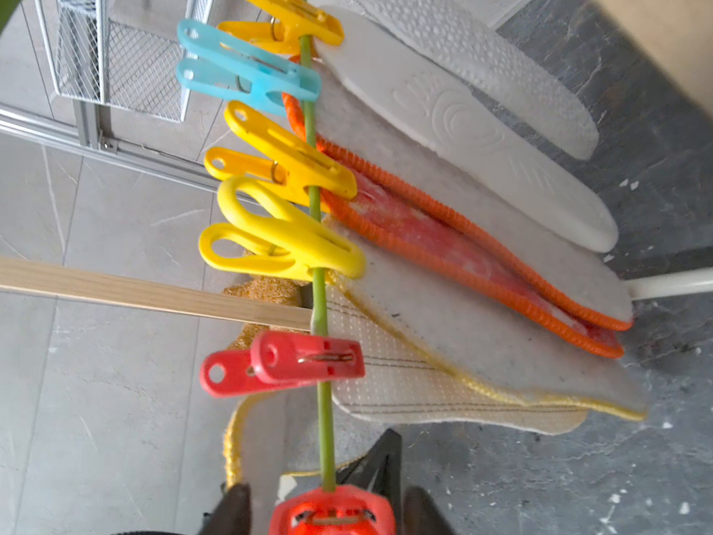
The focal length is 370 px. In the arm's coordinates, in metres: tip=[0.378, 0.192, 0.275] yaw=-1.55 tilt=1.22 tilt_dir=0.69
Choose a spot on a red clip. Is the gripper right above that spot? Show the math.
Red clip: pixel (286, 359)
Going straight down, the gripper lands at: (711, 473)
Offset right in the picture ≈ 0.000 m
Offset up in the picture ≈ 0.033 m
Picture right, in the arm's axes = (cos(yaw), sin(yaw)) = (cos(-1.55), sin(-1.55)) = (0.021, -1.000)
Picture up, in the arm's axes = (-sin(yaw), cos(yaw)) = (1.000, 0.021)
Move = offset right · picture right + offset up · picture up = 0.000 · (0.021, -1.000) + 0.033 · (1.000, 0.021) = (0.033, 0.001) m
New position = tip + move = (0.378, 0.192) + (0.033, 0.001) = (0.411, 0.193) m
Distance to move = √(0.033² + 0.001²) = 0.033 m
Lined up (within 0.02 m)? 0.033 ≥ 0.02, so no
